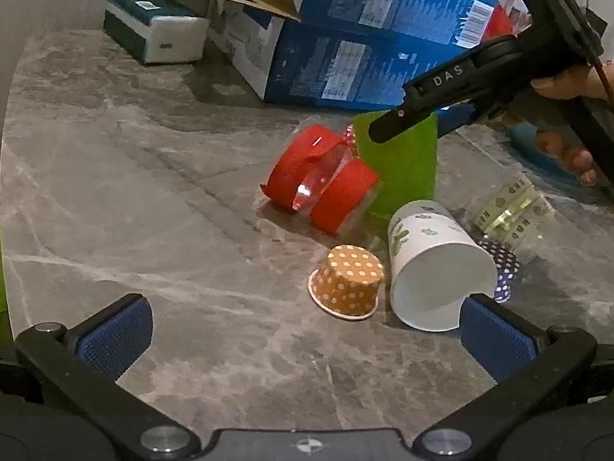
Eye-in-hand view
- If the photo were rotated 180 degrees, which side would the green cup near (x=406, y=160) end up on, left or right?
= left
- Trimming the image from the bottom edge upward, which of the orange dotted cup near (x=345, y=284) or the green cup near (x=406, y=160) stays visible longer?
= the green cup
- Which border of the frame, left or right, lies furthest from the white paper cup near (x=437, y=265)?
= left
